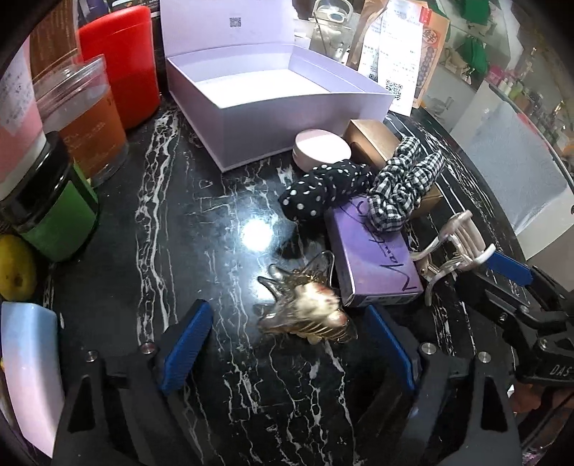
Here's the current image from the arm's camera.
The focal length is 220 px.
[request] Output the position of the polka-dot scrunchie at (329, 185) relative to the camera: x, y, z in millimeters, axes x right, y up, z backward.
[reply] 26, 34, -127
